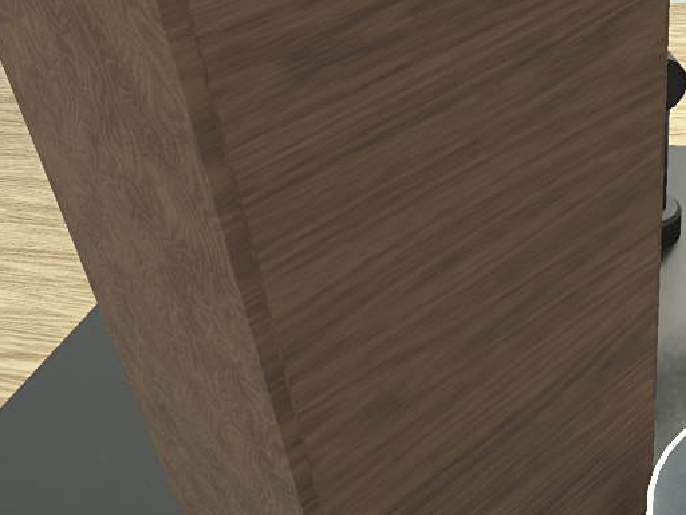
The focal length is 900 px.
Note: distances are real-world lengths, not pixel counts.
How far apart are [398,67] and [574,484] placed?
296 mm

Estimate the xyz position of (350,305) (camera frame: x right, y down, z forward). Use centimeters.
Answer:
(0.3, 1.8, 34.3)

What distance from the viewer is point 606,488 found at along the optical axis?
53.6cm

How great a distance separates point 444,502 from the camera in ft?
1.417

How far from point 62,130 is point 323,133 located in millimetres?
147

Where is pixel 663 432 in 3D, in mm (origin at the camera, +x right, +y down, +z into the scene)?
(246, 134, 688)

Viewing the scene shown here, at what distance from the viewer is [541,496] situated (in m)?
0.490

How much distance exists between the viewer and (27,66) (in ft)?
1.282

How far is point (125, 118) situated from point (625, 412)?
0.337 metres

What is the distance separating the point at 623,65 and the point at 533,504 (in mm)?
238

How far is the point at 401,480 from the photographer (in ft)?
1.325

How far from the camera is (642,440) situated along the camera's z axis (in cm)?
54.3

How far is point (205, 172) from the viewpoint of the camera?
285mm

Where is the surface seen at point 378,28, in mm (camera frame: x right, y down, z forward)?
(12, -77, 303)

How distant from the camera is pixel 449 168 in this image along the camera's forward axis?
34.9cm

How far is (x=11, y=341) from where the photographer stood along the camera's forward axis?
2.551 m
